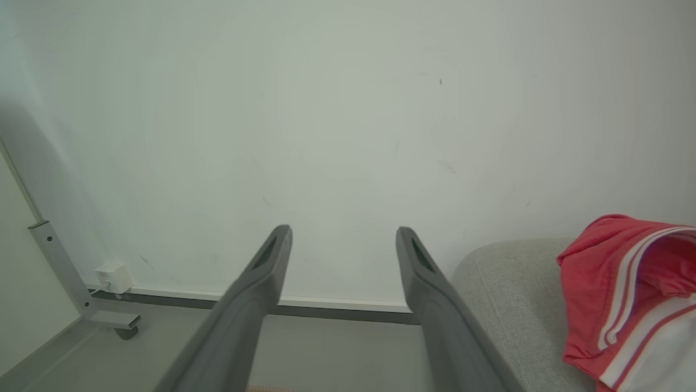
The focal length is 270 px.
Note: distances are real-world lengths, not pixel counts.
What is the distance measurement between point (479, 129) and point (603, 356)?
1.346 ft

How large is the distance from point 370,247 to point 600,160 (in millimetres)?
492

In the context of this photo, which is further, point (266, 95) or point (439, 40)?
point (266, 95)

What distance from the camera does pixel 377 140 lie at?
21.54 inches

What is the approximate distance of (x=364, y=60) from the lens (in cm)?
49.1

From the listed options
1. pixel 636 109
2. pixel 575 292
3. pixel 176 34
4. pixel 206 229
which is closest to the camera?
pixel 575 292

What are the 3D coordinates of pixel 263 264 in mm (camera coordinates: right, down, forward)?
(-28, 16, 89)

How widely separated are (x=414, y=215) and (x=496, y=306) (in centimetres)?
29.3

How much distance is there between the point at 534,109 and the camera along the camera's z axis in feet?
1.532

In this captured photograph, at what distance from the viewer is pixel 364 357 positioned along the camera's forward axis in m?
0.655

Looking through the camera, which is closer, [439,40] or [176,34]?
[439,40]

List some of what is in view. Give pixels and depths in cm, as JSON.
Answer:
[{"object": "clothing", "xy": [614, 273], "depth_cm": 21.4}, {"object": "seat", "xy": [505, 294], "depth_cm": 34.1}]

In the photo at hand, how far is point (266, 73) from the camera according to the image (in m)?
0.533

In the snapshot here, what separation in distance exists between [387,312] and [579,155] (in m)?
0.556

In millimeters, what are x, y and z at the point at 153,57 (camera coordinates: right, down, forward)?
(-424, -352, 562)

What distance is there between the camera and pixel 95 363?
70.2 centimetres

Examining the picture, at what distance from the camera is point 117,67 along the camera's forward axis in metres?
0.586

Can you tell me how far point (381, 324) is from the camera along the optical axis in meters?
0.741
